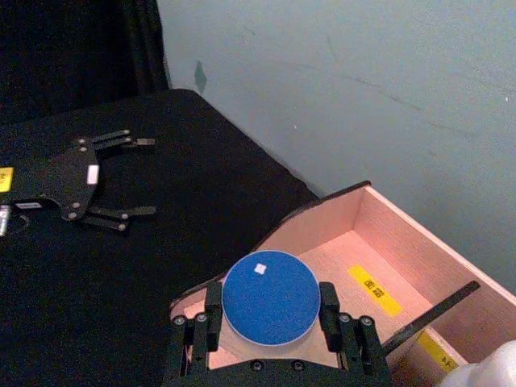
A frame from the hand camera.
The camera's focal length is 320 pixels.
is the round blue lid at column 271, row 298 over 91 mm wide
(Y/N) N
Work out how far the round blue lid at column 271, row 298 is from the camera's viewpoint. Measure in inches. That's 6.0 in.
